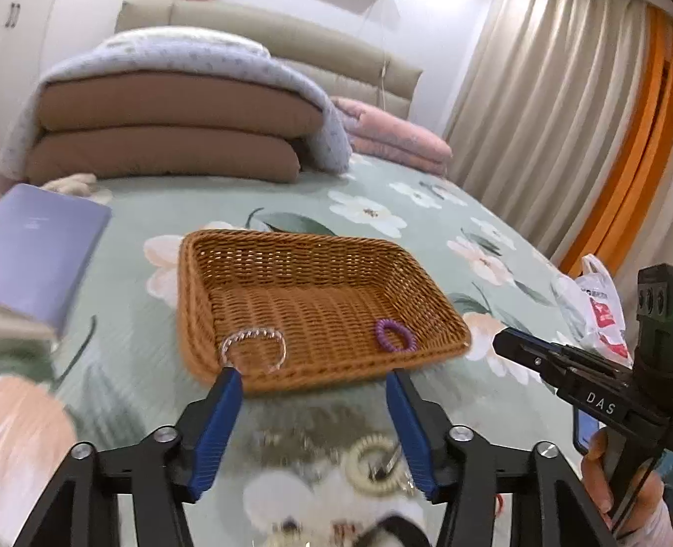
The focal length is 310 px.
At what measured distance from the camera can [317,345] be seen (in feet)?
0.98

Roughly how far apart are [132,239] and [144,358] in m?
0.20

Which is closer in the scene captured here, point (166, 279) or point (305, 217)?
point (166, 279)

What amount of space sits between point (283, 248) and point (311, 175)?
0.51 meters

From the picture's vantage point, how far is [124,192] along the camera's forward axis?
1.456ft

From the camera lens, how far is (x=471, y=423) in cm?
29.2

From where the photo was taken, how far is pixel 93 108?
0.37m

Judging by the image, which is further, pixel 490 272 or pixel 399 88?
pixel 399 88

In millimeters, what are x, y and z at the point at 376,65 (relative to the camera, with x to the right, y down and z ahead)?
(275, -1321, 1616)

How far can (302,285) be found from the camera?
372mm

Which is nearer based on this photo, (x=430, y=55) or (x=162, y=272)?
(x=162, y=272)

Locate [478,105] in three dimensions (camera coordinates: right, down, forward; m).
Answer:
(1.061, -1.257, 1.855)

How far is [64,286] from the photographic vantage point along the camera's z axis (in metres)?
0.23

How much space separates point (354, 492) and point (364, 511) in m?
0.02

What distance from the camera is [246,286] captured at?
0.34 metres

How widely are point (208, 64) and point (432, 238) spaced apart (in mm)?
626

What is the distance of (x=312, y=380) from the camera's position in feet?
0.68

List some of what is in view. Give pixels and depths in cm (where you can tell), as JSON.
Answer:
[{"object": "clear bracelet", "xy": [252, 347]}, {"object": "basket", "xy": [323, 257], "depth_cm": 38.0}]
